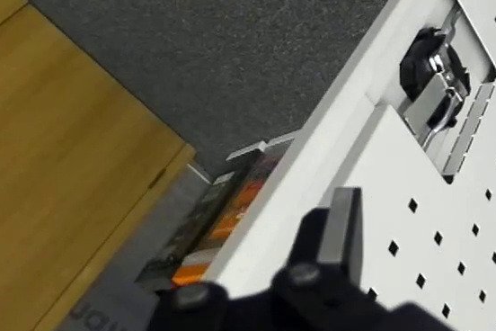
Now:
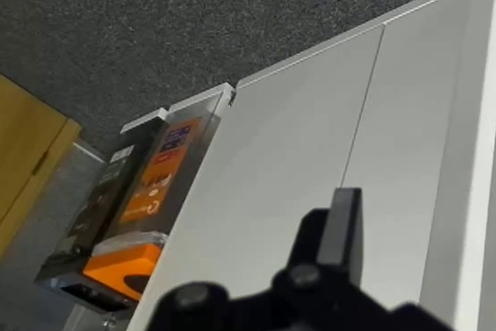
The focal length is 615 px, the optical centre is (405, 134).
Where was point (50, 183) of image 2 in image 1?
[163, 198]
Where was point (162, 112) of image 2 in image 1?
[262, 145]
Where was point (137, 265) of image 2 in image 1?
hidden
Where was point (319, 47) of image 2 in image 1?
hidden
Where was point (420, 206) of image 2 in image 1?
hidden
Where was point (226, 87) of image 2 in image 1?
hidden
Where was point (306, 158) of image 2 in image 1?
hidden
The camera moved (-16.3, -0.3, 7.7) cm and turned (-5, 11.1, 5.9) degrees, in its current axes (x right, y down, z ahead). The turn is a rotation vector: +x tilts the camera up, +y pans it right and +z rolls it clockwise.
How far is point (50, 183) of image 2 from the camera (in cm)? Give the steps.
Match in image 1: (163, 198)
Lens distortion: small
With the camera's turn undone = (163, 198) rotated by (5, -11.1, -5.9) degrees = (21, 181)
Shift in x = 21 - 50 = -29 px
Pixels from centre = 21 - 405 = -384 px
Depth = (focal length * move right - pixels from centre * move ahead) / shift = (615 * (-16.3) - (-384) * 7.7) / (-29) = (-10024.5 - (-2956.8)) / (-29) = -7067.7 / (-29) = 243.7 cm
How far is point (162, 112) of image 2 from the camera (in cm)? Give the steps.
Match in image 1: (262, 145)
Lens distortion: small
With the camera's turn undone = (262, 145) rotated by (5, -11.1, -5.9) degrees = (128, 112)
Shift in x = 128 - 162 = -34 px
Pixels from centre = 128 - 405 = -277 px
Depth = (focal length * move right - pixels from centre * move ahead) / shift = (615 * (-16.3) - (-277) * 7.7) / (-34) = (-10024.5 - (-2132.9)) / (-34) = -7891.6 / (-34) = 232.1 cm
